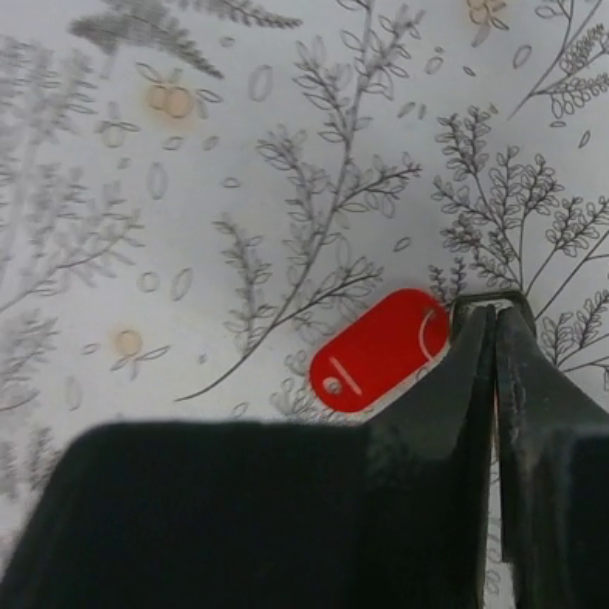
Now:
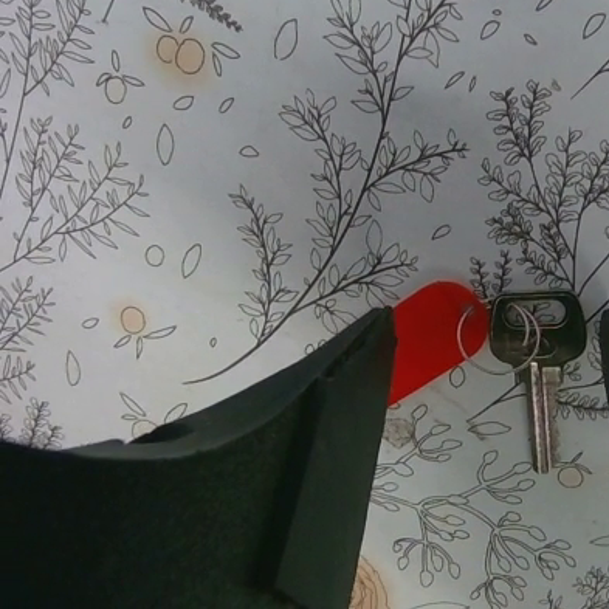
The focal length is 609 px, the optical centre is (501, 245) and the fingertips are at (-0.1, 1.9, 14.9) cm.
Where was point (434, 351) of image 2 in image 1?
[400, 354]
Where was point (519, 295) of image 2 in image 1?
[474, 296]
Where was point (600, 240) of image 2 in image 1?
[542, 243]
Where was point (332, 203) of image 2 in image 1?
[305, 225]
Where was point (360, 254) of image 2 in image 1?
[331, 269]
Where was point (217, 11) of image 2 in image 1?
[202, 63]
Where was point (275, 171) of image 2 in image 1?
[254, 198]
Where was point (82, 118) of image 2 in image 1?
[85, 162]
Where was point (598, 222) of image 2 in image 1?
[539, 226]
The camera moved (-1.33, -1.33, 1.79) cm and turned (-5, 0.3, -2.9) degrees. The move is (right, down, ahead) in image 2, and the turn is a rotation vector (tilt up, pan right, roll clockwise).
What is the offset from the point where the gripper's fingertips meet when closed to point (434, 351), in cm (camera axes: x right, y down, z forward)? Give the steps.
In image 1: (400, 354)
Lens distortion: small
Without the rotation = (400, 354) rotated by (5, -0.3, 2.9) degrees = (394, 295)
Parallax in y = 295 - 351 = -56 px
Pixels from centre = 295 - 245 = 50 px
Depth = (focal length * move down - pixels from centre * move ahead) / parallax = (609 * (-1.33) - 50 * 1.79) / (-56) = (-809.97 - 89.5) / (-56) = -899.47 / (-56) = 16.1 cm
Right of the camera = (x - centre x) * depth / focal length = (434 - 501) * 16.1 / 609 = -1.8 cm
Down from the camera = (y - centre y) * depth / focal length = (351 - 245) * 16.1 / 609 = 2.8 cm
From the fingertips = (right, down, depth) - fingertips = (-1.8, 2.8, 16.1) - (-0.1, 1.9, 14.9) = (-1.7, 0.9, 1.2) cm
If I closed now, would that point be between the fingertips? maybe
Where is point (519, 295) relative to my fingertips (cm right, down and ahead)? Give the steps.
In image 1: (474, 296)
Lens distortion: small
Without the rotation = (474, 296) rotated by (5, -0.3, 2.9) degrees = (470, 241)
Parallax in y = 241 - 295 = -54 px
Pixels from centre = 241 - 245 = -4 px
Depth = (focal length * move down - pixels from centre * move ahead) / parallax = (609 * (-1.33) - (-4) * 1.79) / (-54) = (-809.97 - (-7.16)) / (-54) = -802.81 / (-54) = 14.9 cm
Right of the camera = (x - centre x) * depth / focal length = (519 - 501) * 14.9 / 609 = 0.4 cm
Down from the camera = (y - centre y) * depth / focal length = (295 - 245) * 14.9 / 609 = 1.2 cm
From the fingertips = (right, down, depth) - fingertips = (0.4, 1.2, 14.9) - (-0.1, 1.9, 14.9) = (0.5, -0.7, 0.0) cm
If I closed now, would that point be between the fingertips? yes
